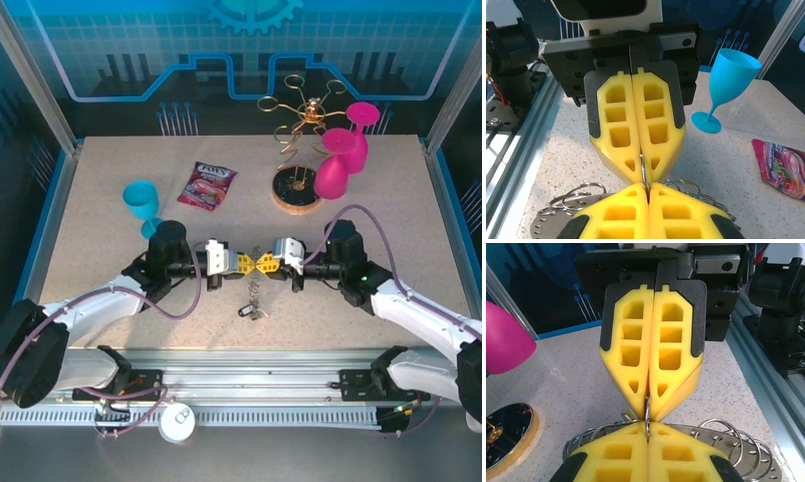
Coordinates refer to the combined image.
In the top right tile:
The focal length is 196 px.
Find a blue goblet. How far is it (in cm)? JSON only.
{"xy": [729, 82], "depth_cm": 35.9}
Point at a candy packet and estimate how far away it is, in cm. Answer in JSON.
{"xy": [781, 168], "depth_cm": 36.7}
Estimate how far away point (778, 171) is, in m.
0.36
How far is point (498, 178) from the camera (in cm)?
27.8
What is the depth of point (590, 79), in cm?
11.4
